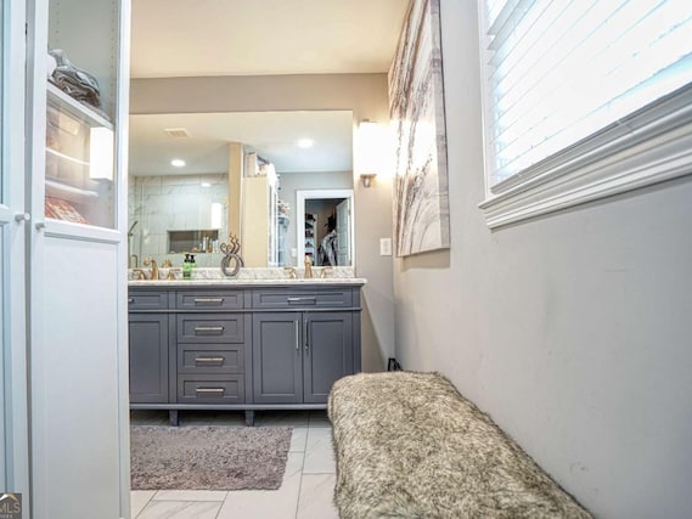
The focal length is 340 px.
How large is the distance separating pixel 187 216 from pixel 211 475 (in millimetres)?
1845

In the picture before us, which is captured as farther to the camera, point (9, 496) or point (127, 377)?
point (127, 377)

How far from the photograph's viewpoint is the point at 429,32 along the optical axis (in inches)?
55.1

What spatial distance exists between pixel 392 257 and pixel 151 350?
176 cm

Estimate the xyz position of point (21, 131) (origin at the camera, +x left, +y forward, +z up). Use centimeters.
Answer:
(81, 83, 32)

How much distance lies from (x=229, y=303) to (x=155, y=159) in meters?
1.41

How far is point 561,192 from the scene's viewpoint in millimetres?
683

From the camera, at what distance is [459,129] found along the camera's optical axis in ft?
4.03

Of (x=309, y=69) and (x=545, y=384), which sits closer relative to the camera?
(x=545, y=384)

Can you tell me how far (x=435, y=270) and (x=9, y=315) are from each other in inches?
55.8

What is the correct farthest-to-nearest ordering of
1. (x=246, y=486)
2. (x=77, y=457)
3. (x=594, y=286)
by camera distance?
(x=246, y=486) → (x=77, y=457) → (x=594, y=286)

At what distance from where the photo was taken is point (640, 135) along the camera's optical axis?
50 cm

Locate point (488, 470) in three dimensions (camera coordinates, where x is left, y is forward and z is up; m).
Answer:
(-0.29, 0.72, -0.44)

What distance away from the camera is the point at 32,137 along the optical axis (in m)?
0.85

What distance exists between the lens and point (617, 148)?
0.55m

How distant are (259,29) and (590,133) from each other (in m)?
2.13

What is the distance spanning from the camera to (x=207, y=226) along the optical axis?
8.81 feet

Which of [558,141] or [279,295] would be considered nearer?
[558,141]

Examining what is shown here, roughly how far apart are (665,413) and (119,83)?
5.60 ft

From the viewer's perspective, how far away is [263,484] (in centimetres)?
157

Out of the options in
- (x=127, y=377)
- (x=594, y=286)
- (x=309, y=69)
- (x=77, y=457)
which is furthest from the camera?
(x=309, y=69)

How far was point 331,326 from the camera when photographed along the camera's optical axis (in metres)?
2.20

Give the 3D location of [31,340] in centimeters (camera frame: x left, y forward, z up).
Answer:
(80, 85, -21)
